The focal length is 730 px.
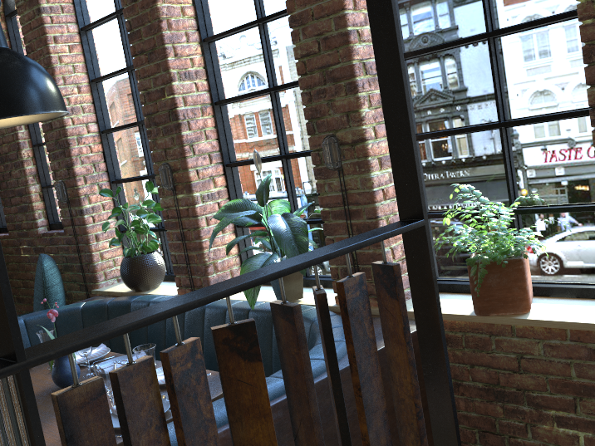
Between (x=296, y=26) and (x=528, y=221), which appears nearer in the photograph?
(x=528, y=221)

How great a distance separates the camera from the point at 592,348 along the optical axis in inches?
99.2

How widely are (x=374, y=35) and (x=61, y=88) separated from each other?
3.86m

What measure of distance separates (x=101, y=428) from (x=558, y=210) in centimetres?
231

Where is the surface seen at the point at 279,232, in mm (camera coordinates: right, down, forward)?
(-80, 44, 3204)

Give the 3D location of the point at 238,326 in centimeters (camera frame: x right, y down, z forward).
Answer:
(-8, 14, 96)

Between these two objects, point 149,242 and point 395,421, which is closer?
point 395,421

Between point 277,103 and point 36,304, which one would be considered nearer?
point 277,103

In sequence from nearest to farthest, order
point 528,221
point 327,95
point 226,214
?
point 528,221
point 327,95
point 226,214

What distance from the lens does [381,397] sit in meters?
1.17

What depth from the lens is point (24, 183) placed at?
17.2 feet

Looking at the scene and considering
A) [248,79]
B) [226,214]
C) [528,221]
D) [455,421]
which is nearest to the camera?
[455,421]

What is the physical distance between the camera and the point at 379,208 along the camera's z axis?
10.0 feet

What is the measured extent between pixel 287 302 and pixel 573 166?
2.01 meters

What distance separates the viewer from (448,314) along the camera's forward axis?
2.86 metres

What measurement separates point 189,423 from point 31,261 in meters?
4.91

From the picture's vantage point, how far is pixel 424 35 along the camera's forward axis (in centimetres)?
305

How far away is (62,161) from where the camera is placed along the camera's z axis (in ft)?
15.7

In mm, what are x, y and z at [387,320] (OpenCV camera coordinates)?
(148, 160, 1216)

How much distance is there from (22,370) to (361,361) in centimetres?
56

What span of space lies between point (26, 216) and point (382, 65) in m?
4.64

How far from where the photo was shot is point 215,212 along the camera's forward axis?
3.99 metres

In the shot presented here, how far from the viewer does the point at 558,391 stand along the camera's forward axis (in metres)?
2.64
